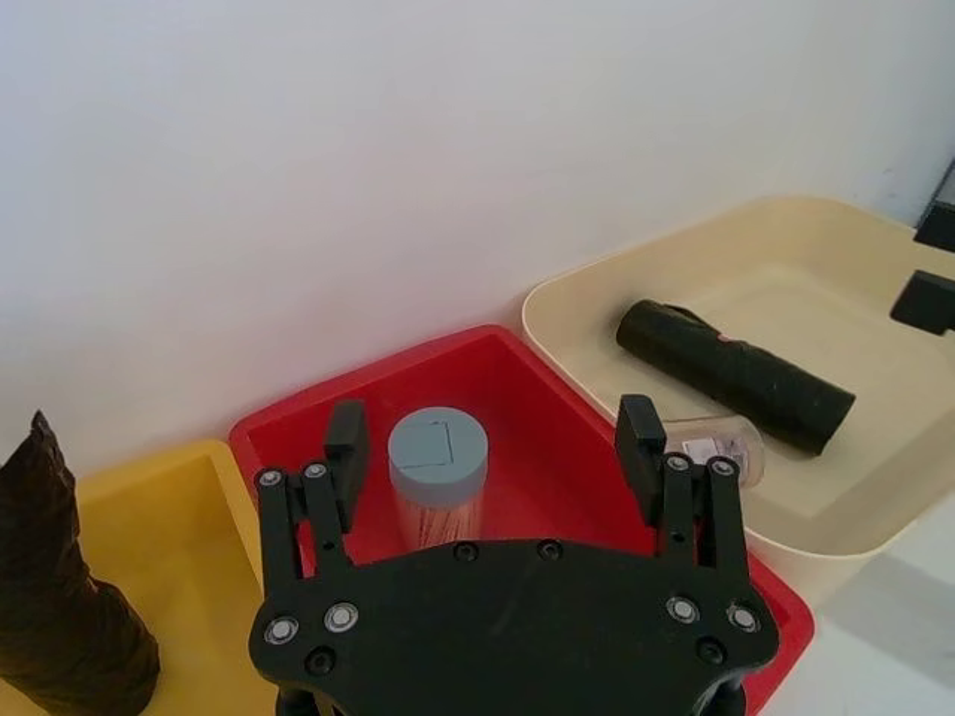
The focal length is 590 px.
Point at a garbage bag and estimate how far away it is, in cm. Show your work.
Position in the image: (734, 375)
Edge pixels: (621, 318), (838, 429)
Apparent size = sqrt((838 - 621)^2 + (429 - 318)^2) = 244 px
Physical size ≈ 17.0 cm
Distance from the camera = focal length * physical size / apparent size = 590 * 17.0 / 244 = 41.1 cm
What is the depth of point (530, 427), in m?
0.385
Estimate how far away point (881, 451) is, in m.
0.405
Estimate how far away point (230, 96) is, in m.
0.243
